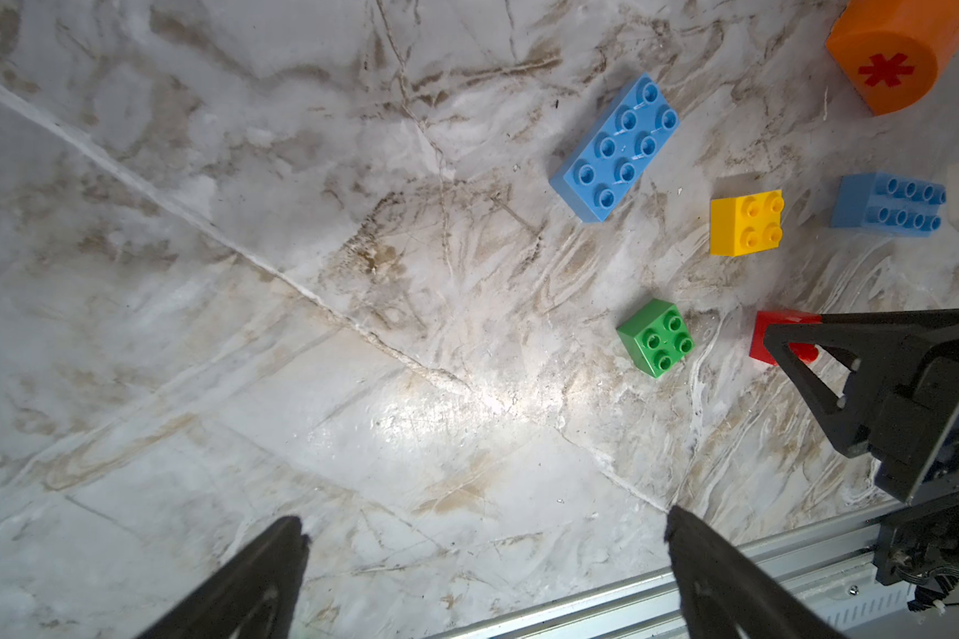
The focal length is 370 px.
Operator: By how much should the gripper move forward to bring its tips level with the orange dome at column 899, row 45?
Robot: Along where the gripper points, the separation between its tips and the orange dome at column 899, row 45 is 0.18 meters.
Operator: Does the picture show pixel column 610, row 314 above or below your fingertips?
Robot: In the picture, pixel column 610, row 314 is above the fingertips.
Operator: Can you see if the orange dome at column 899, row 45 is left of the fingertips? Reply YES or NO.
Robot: NO
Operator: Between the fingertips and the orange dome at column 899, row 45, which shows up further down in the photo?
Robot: In the photo, the fingertips appear further down.
